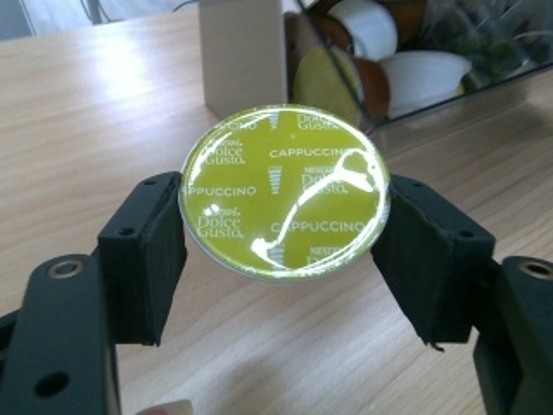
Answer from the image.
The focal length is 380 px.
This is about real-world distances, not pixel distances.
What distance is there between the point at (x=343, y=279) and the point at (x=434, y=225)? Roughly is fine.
13cm.
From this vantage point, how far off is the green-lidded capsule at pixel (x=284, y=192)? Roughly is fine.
9cm.
